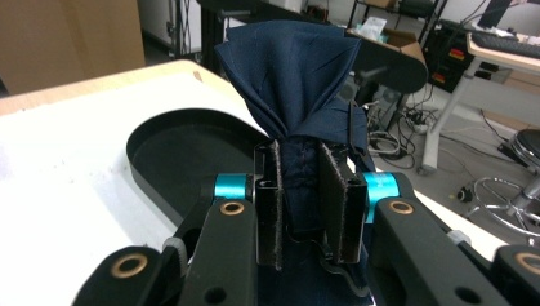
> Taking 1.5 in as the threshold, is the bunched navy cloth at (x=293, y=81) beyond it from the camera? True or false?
True.
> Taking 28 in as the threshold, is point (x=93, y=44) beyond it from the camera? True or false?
True.
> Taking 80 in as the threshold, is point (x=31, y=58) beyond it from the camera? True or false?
False.
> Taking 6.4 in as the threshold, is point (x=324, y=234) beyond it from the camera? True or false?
False.
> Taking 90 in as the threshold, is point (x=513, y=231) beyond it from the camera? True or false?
False.
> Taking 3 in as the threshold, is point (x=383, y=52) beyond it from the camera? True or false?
True.
